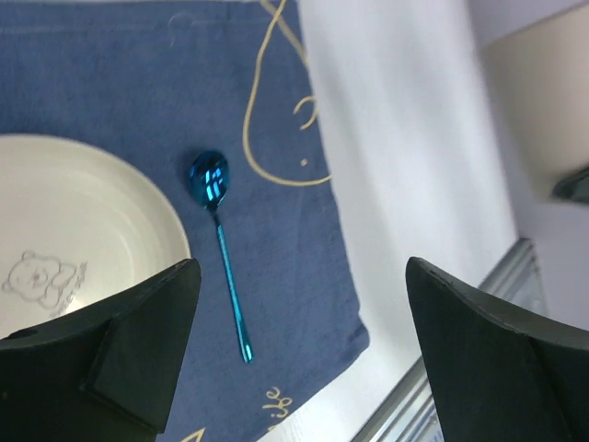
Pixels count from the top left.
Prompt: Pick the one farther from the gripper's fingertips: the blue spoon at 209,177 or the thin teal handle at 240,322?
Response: thin teal handle

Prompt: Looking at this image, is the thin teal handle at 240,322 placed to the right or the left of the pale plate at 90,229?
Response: right

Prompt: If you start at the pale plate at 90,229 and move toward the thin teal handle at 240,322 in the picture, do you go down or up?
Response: down

